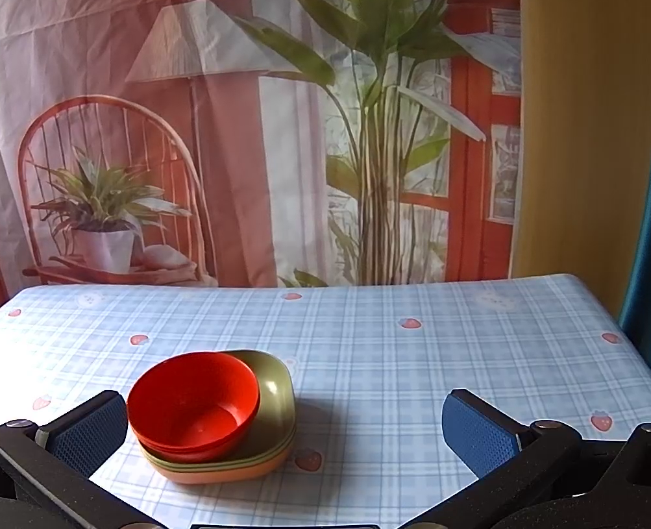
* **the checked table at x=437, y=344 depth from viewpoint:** 0.585 m.
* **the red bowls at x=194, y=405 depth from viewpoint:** 0.448 m.
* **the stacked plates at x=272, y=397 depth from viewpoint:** 0.470 m.
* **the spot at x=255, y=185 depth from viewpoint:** 0.787 m.
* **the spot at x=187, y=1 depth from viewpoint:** 0.656 m.
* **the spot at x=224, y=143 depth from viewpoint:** 0.757 m.
